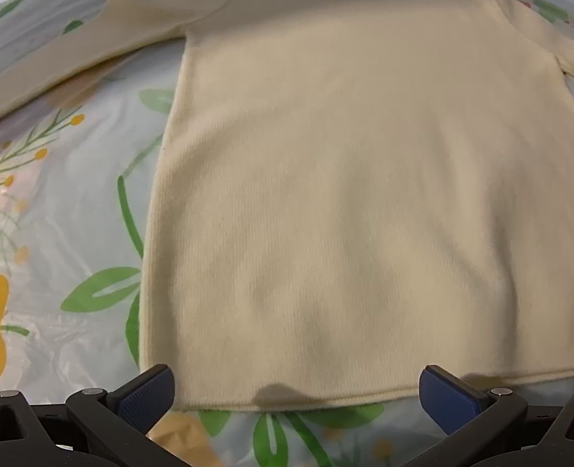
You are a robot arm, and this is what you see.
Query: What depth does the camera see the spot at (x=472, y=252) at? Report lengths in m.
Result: About 0.208 m.
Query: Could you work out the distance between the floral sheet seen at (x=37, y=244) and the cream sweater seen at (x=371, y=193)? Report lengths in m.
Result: About 0.226 m.
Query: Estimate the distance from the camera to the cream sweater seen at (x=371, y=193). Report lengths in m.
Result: About 0.234 m.
